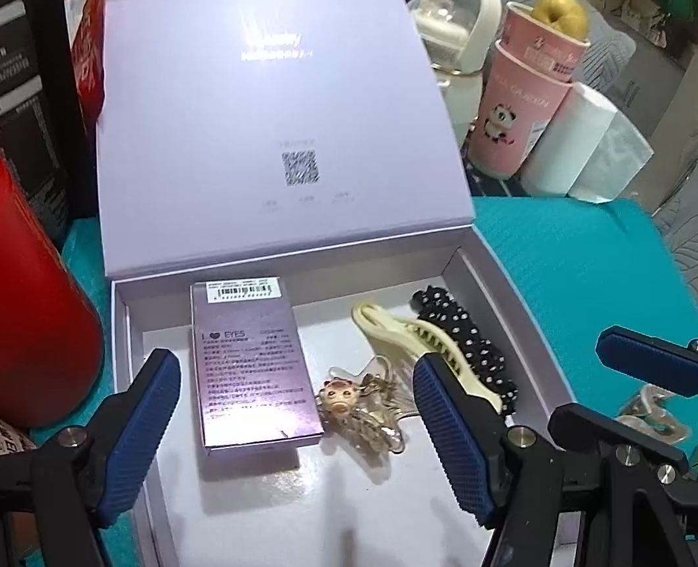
### the depth at the surface at (533, 85)?
A: 30 cm
B: 14 cm
A

### Checking: how far is the lavender gift box @ (510, 305) from my camera right now?
A: 11 cm
B: 23 cm
C: 8 cm
D: 16 cm
B

### What's the camera depth reading for the black dotted clip @ (465, 338)?
A: 24 cm
B: 85 cm
C: 45 cm
A

### Camera-to-cream clip @ (416, 338) range?
A: 23 cm
B: 49 cm
A

### How far does the camera sit from the surface at (579, 422)?
A: 40 cm
B: 76 cm
C: 11 cm
D: 21 cm
C

### Roughly how far is the surface at (8, 208) from the cream clip @ (416, 338) in the actual scene?
A: 6 cm
B: 11 cm
C: 3 cm
D: 21 cm
D

### Okay, the surface at (550, 410) versus the shiny purple carton @ (253, 370): which one's closer to the camera?
A: the shiny purple carton @ (253, 370)
B: the surface at (550, 410)
A

### The surface at (85, 68) and the surface at (23, 316): which one is nearer to the camera?
A: the surface at (23, 316)
B: the surface at (85, 68)
A

